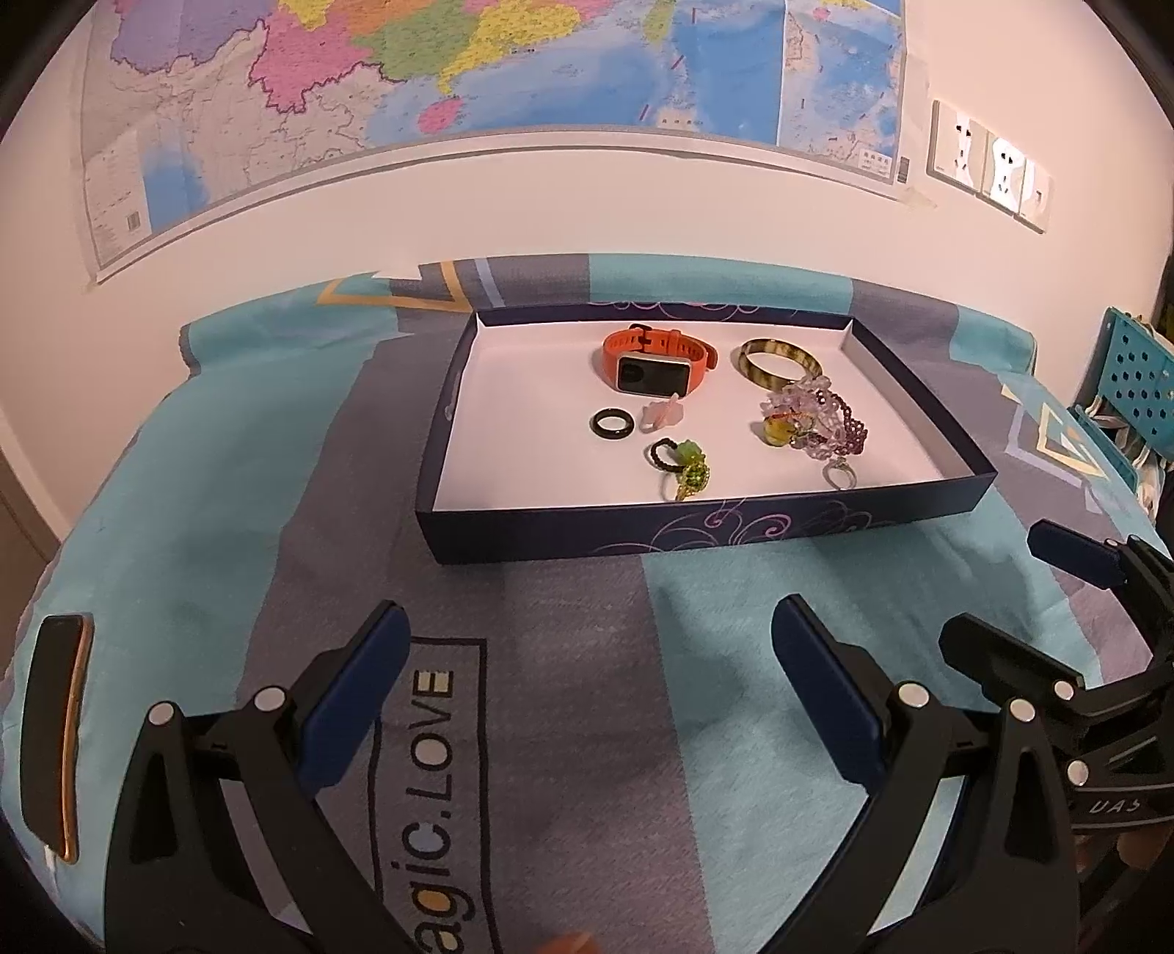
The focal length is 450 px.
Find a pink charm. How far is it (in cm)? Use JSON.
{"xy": [662, 413], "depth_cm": 23.7}
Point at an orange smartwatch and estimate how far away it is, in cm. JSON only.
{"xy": [654, 360], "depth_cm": 24.5}
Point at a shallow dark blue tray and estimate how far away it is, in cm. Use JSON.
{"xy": [573, 525], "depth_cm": 16.6}
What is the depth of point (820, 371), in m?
0.277
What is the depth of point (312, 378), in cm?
28.9
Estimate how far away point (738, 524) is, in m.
0.175
